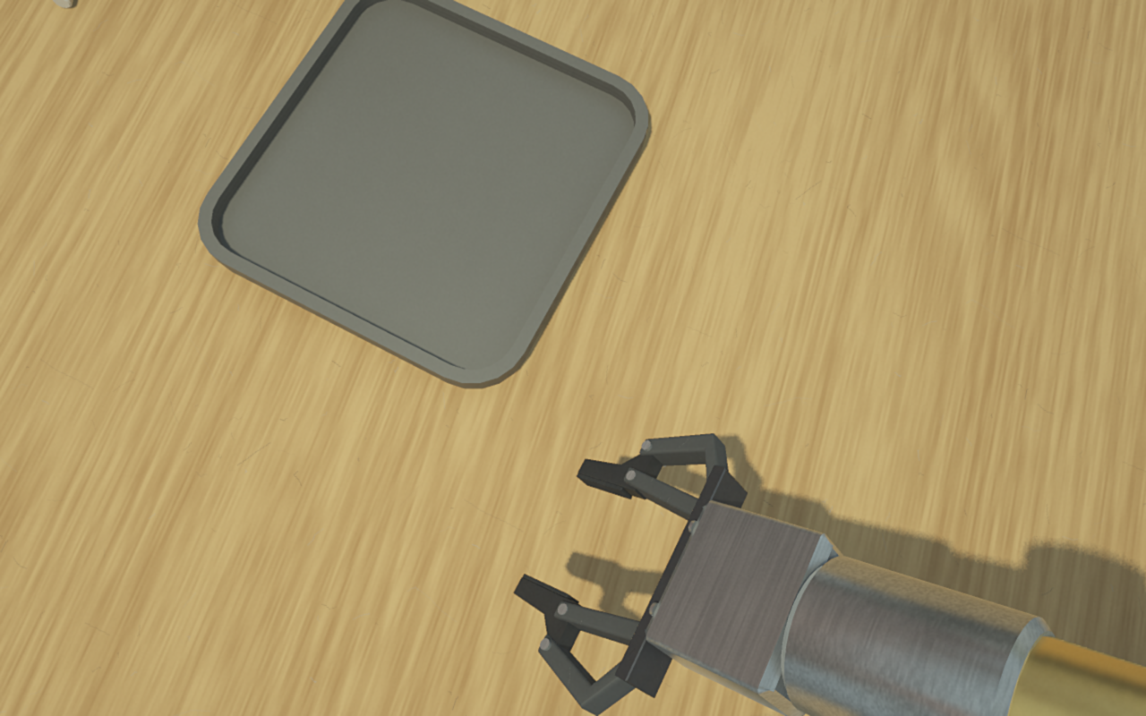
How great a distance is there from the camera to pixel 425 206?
495mm

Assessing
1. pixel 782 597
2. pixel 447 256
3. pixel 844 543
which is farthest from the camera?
pixel 447 256

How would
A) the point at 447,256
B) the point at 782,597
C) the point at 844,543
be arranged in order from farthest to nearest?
1. the point at 447,256
2. the point at 844,543
3. the point at 782,597

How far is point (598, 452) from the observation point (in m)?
0.460

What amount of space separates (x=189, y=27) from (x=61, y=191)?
13.3cm

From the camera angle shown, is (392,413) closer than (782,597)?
No

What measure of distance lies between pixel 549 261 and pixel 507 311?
40 millimetres

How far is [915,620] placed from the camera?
9.30 inches

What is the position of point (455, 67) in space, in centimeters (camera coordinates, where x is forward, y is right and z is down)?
(52.2, -7.5, -18.5)

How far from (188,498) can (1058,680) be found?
16.16 inches

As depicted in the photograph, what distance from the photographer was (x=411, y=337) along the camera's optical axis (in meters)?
0.472

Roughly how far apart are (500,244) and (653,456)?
0.627 feet

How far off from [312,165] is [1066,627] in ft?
1.648

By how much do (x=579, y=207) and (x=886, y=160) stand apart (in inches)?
7.71

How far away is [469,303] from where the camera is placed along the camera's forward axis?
47.9 cm

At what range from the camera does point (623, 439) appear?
462 millimetres

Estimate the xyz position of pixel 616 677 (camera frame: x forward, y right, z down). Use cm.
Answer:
(30.1, 1.6, 11.7)

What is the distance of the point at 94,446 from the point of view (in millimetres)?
455

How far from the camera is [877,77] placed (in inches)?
20.86

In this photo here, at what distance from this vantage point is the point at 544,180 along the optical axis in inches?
19.74

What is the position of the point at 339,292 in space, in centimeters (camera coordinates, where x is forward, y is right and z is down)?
(47.9, -13.6, -3.8)

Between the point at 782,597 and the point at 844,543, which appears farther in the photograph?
the point at 844,543

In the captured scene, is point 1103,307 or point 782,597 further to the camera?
point 1103,307
